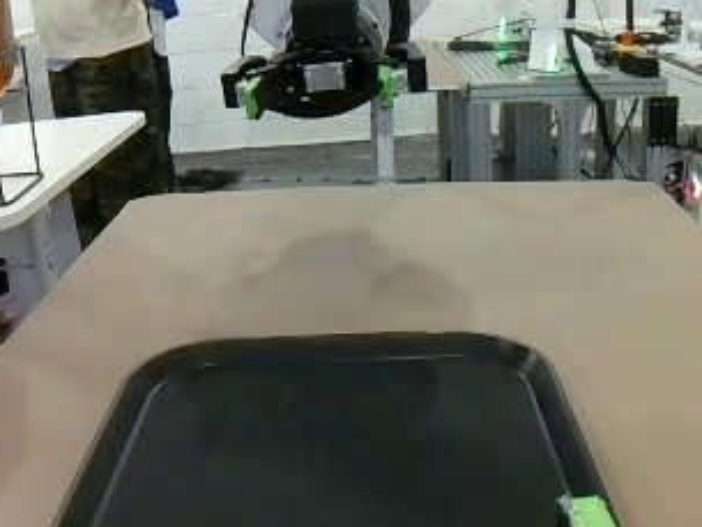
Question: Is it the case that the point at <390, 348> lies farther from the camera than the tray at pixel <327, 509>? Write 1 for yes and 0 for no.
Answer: 1

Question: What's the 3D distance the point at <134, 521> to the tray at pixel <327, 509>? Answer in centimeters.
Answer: approx 9.8 cm

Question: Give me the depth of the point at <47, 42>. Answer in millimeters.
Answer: Approximately 2123 mm.

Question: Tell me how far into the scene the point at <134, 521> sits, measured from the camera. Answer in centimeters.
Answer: Approximately 38.8 cm.

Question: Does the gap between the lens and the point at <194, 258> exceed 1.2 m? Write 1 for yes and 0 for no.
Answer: 0

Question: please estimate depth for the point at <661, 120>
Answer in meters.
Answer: It's roughly 2.380 m from the lens.

